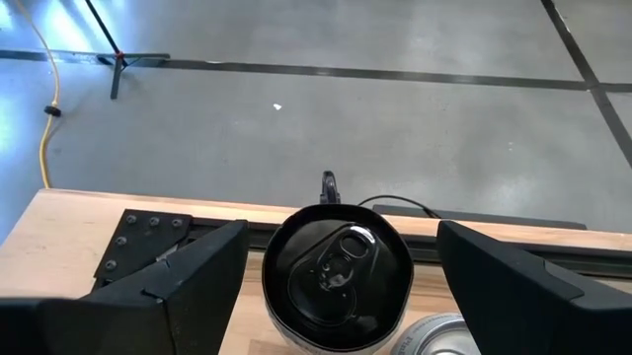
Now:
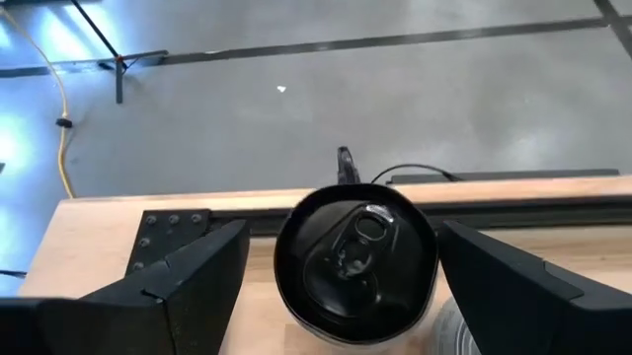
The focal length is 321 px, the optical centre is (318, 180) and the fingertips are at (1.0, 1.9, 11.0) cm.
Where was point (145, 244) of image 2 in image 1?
[122, 242]
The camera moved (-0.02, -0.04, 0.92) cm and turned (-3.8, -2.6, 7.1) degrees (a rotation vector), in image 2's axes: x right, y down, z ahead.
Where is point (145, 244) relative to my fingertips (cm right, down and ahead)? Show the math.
Same point in image 1: (122, 242)
Lens distortion: small
With the camera's turn undone = (122, 242) rotated by (3.8, 2.6, -7.1) degrees = (151, 241)
Parallax in x = 151 - 145 = 6 px, too small to triangulate
Depth by eye ≈ 25.7 cm
Right of the camera = (x - centre x) × depth / focal length = (145 - 318) × 25.7 / 321 = -13.9 cm
Down from the camera = (y - centre y) × depth / focal length = (244 - 180) × 25.7 / 321 = 5.1 cm
From the fingertips = (right, down, depth) - fingertips = (-13.9, 5.1, 25.7) - (1.0, 1.9, 11.0) = (-14.9, 3.2, 14.7) cm
Between the fingers? no
